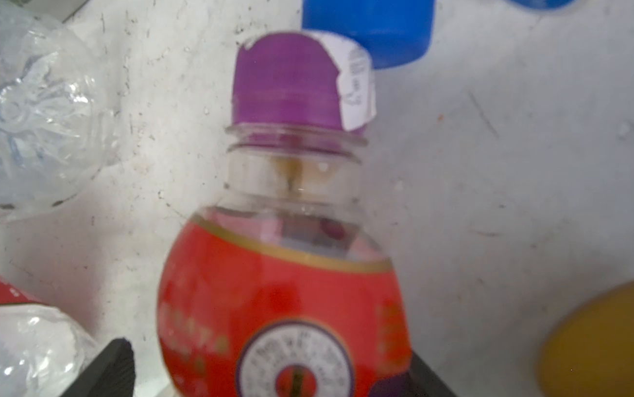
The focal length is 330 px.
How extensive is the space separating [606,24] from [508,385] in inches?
3.48

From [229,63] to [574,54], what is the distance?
0.309ft

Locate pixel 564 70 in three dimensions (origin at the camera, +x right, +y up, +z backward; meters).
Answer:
(0.061, 0.031, -0.094)

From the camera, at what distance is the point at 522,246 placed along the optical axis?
100mm

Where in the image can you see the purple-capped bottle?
(295,186)

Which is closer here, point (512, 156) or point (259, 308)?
point (259, 308)

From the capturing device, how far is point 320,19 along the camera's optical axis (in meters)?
0.071

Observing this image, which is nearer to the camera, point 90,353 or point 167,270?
point 167,270

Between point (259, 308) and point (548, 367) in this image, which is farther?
point (548, 367)

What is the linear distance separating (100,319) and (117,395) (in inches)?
2.09

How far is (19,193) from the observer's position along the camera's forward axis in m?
0.080

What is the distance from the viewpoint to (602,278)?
9.8cm

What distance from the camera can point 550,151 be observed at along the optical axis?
0.315 ft

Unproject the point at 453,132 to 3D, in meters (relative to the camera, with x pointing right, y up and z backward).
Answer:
(0.036, 0.018, -0.099)

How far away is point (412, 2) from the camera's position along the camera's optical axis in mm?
67

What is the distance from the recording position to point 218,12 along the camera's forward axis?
0.106 meters

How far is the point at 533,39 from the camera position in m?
0.094

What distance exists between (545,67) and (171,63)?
11.2cm
